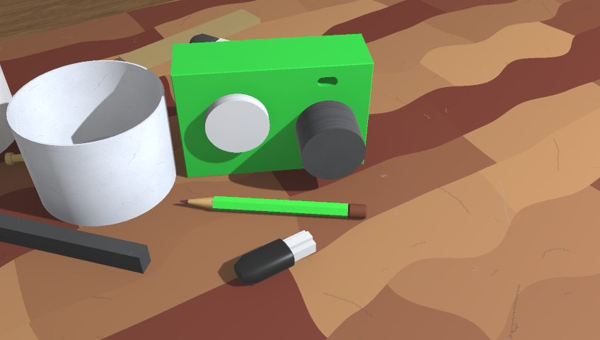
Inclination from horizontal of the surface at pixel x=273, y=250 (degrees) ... 0°
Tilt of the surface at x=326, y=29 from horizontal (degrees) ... 0°
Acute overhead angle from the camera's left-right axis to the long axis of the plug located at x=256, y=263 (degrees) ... 32°
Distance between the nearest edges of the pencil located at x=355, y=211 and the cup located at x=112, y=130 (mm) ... 13 mm
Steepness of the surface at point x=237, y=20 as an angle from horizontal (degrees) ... 0°
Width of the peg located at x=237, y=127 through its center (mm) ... 37 mm
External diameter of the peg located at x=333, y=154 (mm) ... 37 mm
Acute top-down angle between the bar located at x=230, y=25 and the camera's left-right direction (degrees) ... 43°
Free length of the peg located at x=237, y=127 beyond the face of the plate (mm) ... 7 mm
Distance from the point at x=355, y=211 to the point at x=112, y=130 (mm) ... 174 mm
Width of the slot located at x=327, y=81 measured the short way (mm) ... 6 mm
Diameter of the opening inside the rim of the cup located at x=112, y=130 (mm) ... 82 mm
